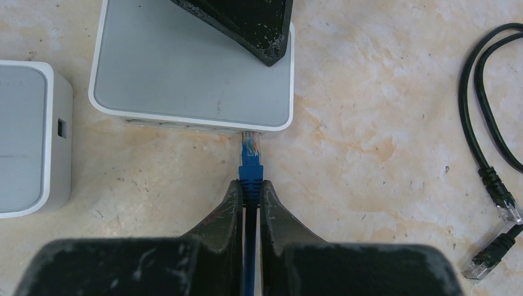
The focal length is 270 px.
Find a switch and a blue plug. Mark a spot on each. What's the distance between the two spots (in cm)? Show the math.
Switch: pixel (191, 68), depth ≈ 13.9 cm
Blue plug: pixel (250, 157), depth ≈ 14.3 cm
Gap in the image plane ≈ 5.6 cm
Depth gap = 14.3 − 13.9 = 0.4 cm
Straight-line distance = √(gap in the image plane² + depth gap²) = √(5.6² + 0.4²) = 5.6 cm
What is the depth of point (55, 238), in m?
0.131
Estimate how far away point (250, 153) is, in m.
0.144
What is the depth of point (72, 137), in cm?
13.9
